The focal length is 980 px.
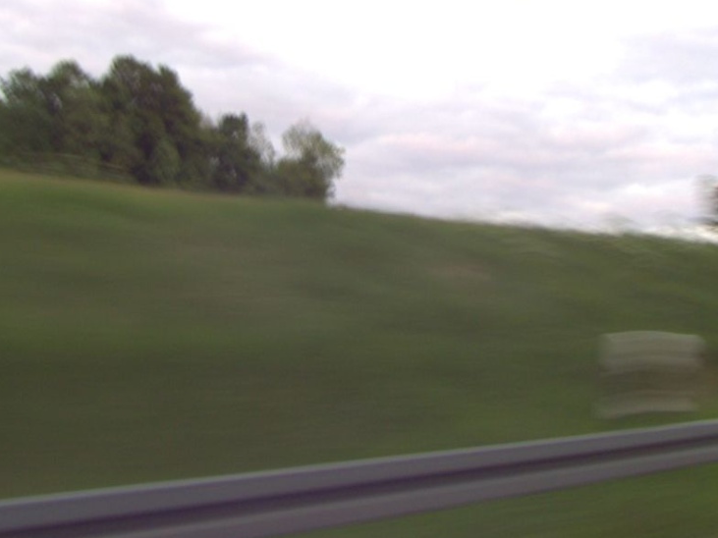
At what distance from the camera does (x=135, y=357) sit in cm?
821

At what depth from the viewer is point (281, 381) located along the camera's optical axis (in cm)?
914

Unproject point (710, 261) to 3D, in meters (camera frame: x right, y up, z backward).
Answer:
(7.38, 0.12, -21.15)

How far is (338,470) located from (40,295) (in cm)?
300

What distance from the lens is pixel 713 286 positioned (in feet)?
62.2

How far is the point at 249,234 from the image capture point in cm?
1247

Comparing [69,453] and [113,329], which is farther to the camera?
[113,329]

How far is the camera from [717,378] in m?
14.8

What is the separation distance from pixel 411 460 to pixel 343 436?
665 mm

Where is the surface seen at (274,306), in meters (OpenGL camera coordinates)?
(-0.90, -0.38, -10.21)

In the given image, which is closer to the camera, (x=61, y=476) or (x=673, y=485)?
(x=61, y=476)

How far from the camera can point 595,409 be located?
11.5 metres

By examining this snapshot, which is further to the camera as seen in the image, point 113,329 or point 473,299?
point 473,299

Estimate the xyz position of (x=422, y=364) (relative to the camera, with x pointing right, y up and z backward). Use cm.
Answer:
(68, -100, -1059)

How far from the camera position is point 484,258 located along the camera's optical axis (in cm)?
1566

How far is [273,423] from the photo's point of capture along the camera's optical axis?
8.21 meters

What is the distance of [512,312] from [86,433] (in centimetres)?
735

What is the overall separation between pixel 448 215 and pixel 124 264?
9622 millimetres

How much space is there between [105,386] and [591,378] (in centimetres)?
674

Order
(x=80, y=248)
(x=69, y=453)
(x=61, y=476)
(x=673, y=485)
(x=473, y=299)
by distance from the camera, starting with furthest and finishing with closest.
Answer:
(x=473, y=299), (x=80, y=248), (x=673, y=485), (x=69, y=453), (x=61, y=476)

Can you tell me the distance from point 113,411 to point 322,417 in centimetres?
209

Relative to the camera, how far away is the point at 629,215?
20094 mm

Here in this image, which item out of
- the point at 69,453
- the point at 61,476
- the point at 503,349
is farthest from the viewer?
the point at 503,349
